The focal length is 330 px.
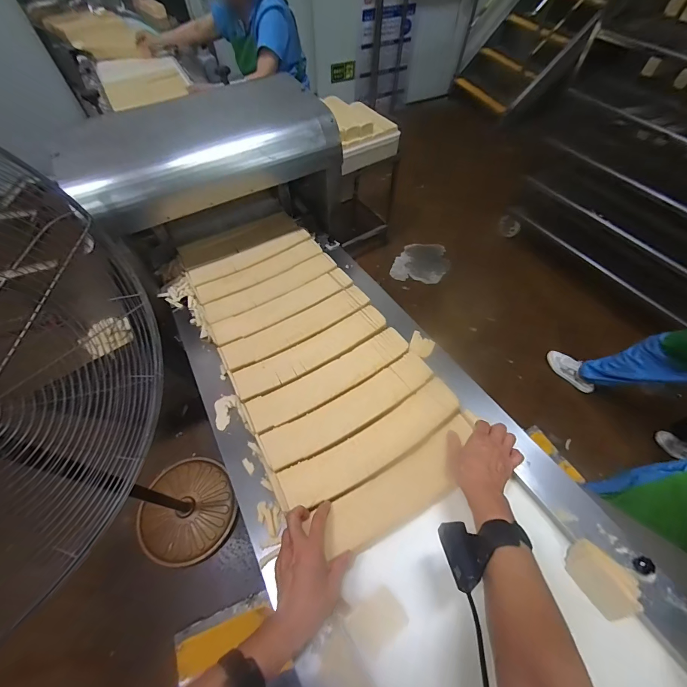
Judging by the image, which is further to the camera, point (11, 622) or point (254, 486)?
point (11, 622)

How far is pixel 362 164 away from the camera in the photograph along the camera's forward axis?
68.21 inches

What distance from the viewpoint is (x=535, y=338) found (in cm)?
204.3

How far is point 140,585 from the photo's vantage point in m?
1.601

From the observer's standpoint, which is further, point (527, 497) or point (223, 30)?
point (223, 30)

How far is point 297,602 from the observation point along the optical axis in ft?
1.402

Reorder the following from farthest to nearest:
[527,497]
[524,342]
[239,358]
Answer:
[524,342] → [239,358] → [527,497]

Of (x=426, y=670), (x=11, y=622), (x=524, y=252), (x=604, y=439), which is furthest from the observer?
(x=524, y=252)

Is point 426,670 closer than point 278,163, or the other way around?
point 426,670

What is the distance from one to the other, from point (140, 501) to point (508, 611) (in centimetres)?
163.6

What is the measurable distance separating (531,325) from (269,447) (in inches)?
80.01

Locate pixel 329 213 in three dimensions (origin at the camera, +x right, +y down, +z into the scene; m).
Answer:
(-0.047, -0.434, 1.101)

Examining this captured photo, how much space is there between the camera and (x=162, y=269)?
1.069m

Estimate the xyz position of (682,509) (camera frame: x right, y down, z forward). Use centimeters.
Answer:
(61.5, 30.0, 59.6)

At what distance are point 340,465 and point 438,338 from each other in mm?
1580

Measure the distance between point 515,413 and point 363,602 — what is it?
1.257 m

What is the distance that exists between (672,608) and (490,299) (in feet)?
6.541

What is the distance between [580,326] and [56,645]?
122.29 inches

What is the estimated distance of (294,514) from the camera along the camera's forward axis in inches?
19.80

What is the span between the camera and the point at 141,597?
1596mm

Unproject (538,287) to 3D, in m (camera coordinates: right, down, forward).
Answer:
(1.391, -0.399, 2.345)

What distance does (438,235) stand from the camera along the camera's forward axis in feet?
8.751

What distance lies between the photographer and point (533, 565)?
36.1 centimetres
